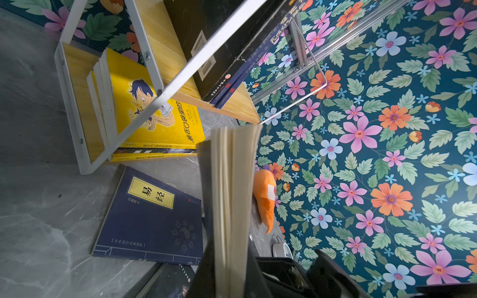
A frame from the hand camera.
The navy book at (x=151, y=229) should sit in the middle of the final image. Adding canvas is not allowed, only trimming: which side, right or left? right
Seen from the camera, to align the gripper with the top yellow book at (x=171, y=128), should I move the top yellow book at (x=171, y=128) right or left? right
